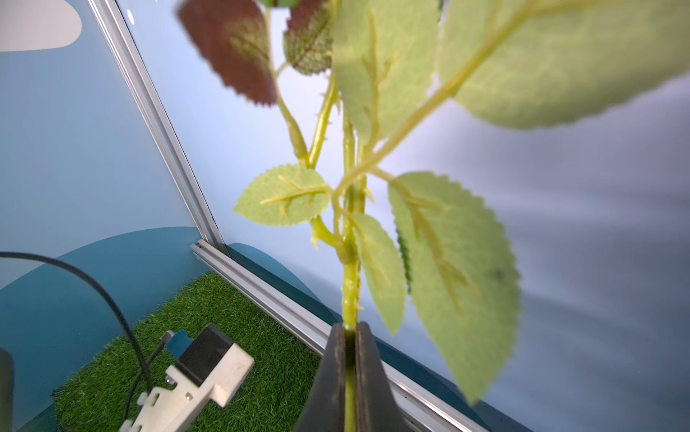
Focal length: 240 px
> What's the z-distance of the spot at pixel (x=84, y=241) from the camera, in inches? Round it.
18 in
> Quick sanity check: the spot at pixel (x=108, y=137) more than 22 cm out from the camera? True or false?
True
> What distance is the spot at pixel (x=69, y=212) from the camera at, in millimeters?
433 mm
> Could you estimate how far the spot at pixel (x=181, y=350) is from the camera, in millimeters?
192 mm
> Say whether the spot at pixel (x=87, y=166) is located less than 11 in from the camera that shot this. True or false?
False
